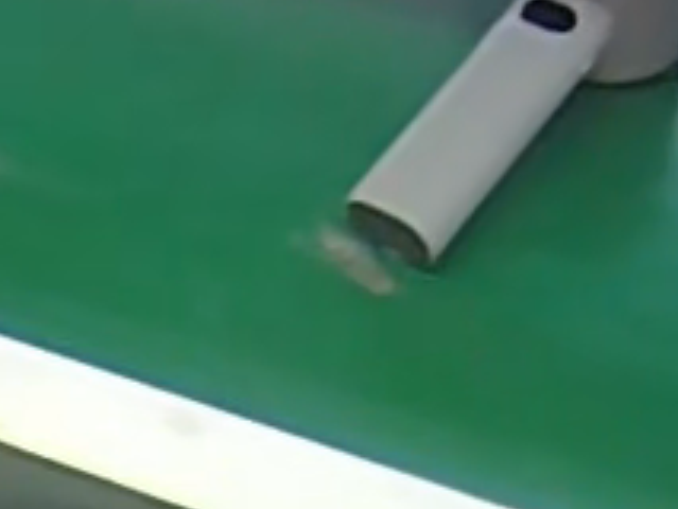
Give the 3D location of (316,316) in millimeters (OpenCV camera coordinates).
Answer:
(-7, 19, 535)

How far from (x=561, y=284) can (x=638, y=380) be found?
39mm

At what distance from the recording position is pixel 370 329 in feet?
1.74

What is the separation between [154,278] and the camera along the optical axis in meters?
0.55

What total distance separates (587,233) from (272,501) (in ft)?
0.45

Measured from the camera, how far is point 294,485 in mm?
481

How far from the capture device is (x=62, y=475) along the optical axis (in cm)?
48.4

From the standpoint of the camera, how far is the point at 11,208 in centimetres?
58.2

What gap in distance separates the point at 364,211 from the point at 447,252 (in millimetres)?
32

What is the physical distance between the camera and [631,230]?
547 mm

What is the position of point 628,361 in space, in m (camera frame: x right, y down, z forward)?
(0.085, 0.031, 0.517)

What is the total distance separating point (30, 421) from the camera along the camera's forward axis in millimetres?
497

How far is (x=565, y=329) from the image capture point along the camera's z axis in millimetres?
526

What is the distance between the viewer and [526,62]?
1.844 ft

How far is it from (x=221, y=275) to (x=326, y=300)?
1.39 inches

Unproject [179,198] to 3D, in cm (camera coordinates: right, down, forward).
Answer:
(-5.1, -1.8, 57.7)
